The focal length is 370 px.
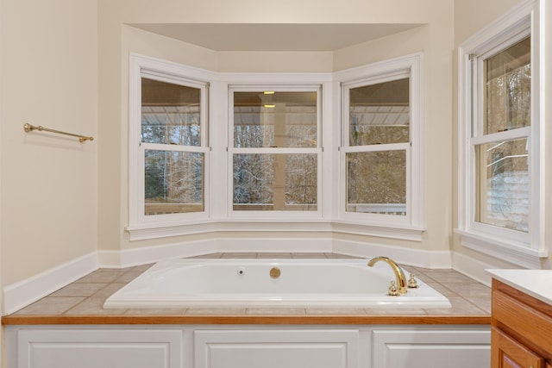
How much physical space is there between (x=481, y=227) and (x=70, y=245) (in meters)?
2.44

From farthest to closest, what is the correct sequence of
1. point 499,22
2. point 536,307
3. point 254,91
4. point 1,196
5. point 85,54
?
point 254,91 → point 85,54 → point 499,22 → point 1,196 → point 536,307

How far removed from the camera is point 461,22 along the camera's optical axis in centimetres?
236

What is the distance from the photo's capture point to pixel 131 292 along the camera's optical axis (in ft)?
5.95

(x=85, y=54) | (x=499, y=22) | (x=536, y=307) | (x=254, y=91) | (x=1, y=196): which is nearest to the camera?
(x=536, y=307)

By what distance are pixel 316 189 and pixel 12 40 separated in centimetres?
212

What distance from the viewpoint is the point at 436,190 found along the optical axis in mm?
2492

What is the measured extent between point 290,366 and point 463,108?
185 centimetres

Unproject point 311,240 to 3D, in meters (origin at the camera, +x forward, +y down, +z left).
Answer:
(2.91, 0.45, -0.28)

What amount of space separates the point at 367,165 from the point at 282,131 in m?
0.73

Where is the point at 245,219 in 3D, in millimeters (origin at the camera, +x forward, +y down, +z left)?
(2902, 279, 242)

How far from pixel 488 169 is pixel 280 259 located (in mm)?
1414

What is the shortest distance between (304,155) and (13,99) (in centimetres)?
194

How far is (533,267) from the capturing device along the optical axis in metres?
1.70

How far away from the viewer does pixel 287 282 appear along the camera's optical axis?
8.07 feet

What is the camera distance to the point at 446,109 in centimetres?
247

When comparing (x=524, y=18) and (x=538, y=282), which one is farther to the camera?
(x=524, y=18)

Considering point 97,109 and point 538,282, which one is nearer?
point 538,282

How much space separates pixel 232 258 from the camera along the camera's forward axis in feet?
8.48

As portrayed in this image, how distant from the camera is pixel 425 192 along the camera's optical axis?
250 cm

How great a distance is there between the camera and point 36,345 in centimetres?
162

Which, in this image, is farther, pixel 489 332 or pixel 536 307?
pixel 489 332

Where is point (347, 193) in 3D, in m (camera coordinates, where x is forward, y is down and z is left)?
(2.91, 0.08, -0.56)
